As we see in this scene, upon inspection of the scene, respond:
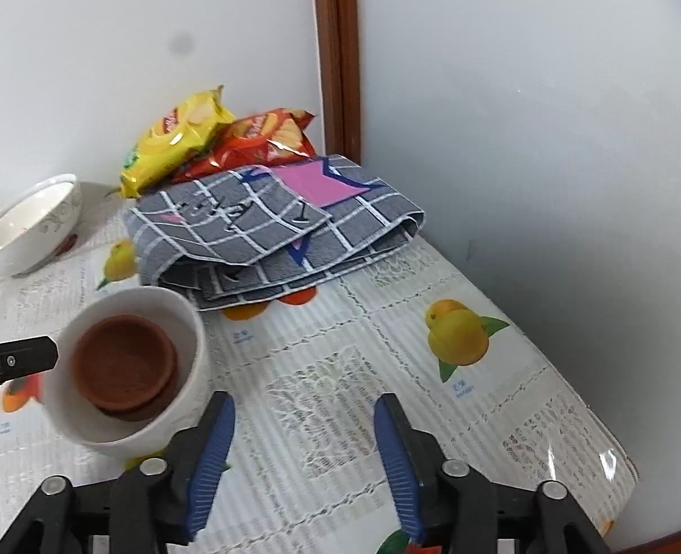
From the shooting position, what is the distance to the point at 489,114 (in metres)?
0.352

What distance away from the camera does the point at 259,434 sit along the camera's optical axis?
205 millimetres

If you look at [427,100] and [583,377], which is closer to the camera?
[583,377]

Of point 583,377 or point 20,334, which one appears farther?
point 583,377

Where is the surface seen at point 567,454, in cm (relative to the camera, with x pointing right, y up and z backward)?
(16.9, -12.1, -18.7)

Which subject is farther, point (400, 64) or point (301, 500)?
point (400, 64)

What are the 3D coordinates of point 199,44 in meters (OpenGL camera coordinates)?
(-0.207, 0.374, -0.426)

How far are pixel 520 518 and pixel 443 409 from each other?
0.170 m

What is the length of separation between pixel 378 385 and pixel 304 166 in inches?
10.31

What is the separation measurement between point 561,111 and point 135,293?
411 millimetres

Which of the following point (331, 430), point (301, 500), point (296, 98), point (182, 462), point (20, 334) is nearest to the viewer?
point (182, 462)

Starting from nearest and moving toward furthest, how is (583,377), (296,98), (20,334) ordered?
(20,334) < (583,377) < (296,98)

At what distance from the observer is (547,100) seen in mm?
274

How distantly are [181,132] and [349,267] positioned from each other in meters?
0.283

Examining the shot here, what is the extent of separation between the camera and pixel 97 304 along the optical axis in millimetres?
209

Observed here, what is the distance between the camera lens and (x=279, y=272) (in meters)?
0.292

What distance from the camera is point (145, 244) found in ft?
0.844

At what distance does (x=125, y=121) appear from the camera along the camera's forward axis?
17.08 inches

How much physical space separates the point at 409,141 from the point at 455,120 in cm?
11.0

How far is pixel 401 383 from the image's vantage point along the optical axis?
0.773 ft

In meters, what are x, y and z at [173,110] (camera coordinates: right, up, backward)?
(-0.225, 0.241, -0.408)

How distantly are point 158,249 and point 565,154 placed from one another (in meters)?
0.385

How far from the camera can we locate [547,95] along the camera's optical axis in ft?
0.889
